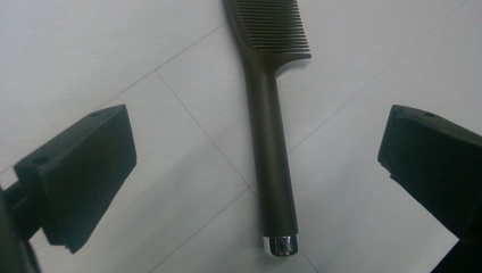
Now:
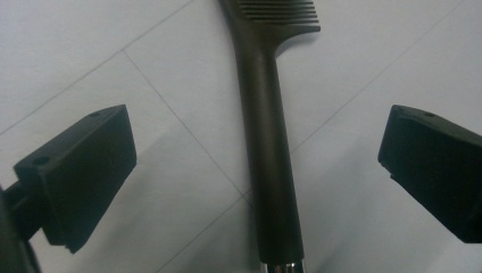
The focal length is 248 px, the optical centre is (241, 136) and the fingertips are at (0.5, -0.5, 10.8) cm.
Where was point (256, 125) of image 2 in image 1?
[260, 128]
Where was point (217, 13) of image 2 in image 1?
[230, 42]
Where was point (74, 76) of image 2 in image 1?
[117, 90]
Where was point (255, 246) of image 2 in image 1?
[259, 226]
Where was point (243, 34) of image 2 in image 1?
[251, 59]
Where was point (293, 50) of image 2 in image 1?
[290, 72]
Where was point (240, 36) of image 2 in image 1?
[248, 61]
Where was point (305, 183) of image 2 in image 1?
[300, 179]
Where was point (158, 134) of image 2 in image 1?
[182, 136]
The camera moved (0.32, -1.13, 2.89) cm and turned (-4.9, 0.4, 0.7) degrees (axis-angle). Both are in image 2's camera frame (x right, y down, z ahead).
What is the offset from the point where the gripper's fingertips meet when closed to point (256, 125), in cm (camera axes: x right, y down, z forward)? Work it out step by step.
Same point in image 1: (260, 128)
Lens distortion: small
Without the rotation = (260, 128) rotated by (4.9, -0.4, -0.7) degrees = (258, 106)
Disparity in y = 106 - 125 = -19 px
Pixels from centre = 106 - 136 = -30 px
Depth = (focal length · move down - pixels from centre · move ahead) / disparity = (248 · (-1.13) - (-30) · 2.89) / (-19) = (-280.24 - (-86.7)) / (-19) = -193.54 / (-19) = 10.2 cm
Right of the camera = (x - centre x) · depth / focal length = (256 - 241) · 10.2 / 248 = 0.6 cm
Down from the camera = (y - centre y) · depth / focal length = (125 - 136) · 10.2 / 248 = -0.5 cm
Offset = (right, down, depth) - fingertips = (0.6, -0.5, 10.2) - (0.5, -0.5, 10.8) = (0.1, 0.0, -0.6) cm
Is that point where the fingertips would close? yes
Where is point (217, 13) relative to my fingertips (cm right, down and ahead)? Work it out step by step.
Same point in image 1: (230, 42)
Lens distortion: small
Without the rotation = (230, 42) rotated by (4.9, -0.4, -0.7) degrees = (226, 17)
Disparity in x = 226 - 217 = 9 px, too small to triangulate
Depth by eye ≈ 12.8 cm
Right of the camera = (x - centre x) · depth / focal length = (217 - 241) · 12.8 / 248 = -1.2 cm
Down from the camera = (y - centre y) · depth / focal length = (13 - 136) · 12.8 / 248 = -6.3 cm
Offset = (right, down, depth) - fingertips = (-1.2, -6.3, 12.8) - (0.5, -0.5, 10.8) = (-1.7, -5.8, 2.0) cm
Is that point where the fingertips would close? no
